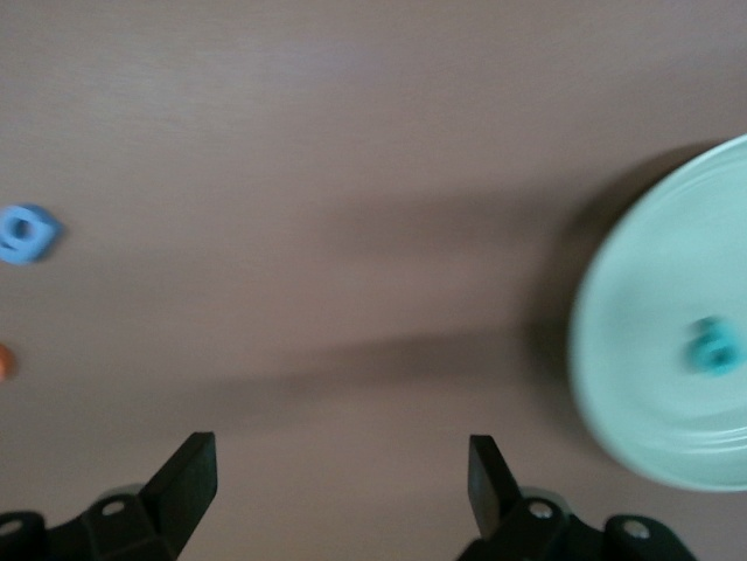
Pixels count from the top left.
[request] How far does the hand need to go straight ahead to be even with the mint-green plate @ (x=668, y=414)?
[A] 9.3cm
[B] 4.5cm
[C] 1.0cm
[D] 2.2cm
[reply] A
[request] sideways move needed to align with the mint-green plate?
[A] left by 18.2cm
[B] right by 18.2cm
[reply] B
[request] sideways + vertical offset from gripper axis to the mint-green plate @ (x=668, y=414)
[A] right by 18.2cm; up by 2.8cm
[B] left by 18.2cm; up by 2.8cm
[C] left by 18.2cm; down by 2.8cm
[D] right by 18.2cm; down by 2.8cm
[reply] D
